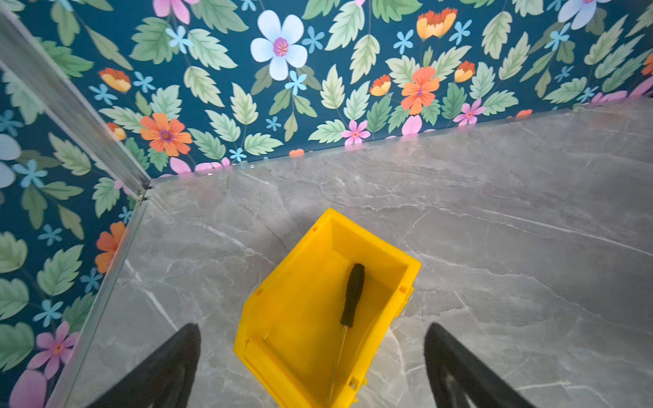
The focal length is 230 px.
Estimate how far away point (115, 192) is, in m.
0.432
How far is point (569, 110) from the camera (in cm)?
50.0
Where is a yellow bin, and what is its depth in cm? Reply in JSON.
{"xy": [282, 311], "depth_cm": 29.3}
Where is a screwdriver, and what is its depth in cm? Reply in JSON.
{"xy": [353, 293], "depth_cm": 29.2}
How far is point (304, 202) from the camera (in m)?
0.408
